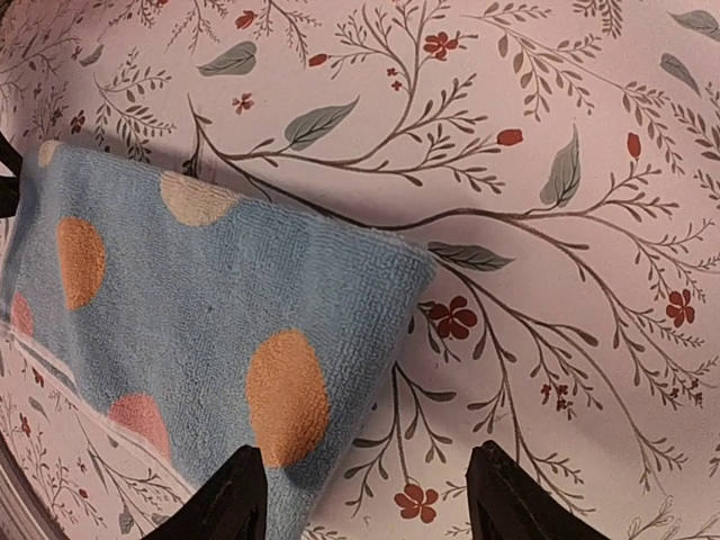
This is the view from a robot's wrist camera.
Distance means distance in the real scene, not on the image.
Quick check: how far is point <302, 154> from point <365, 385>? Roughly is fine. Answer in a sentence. Measured in 3D, the distance from point <302, 154> to point <365, 385> is 9 cm.
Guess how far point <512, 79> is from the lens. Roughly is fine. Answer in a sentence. From the viewpoint of this photo, point <512, 79> is 13 cm away.
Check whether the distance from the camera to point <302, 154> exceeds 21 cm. No.
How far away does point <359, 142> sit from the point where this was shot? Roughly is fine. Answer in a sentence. The camera is separated from point <359, 142> by 14 cm.
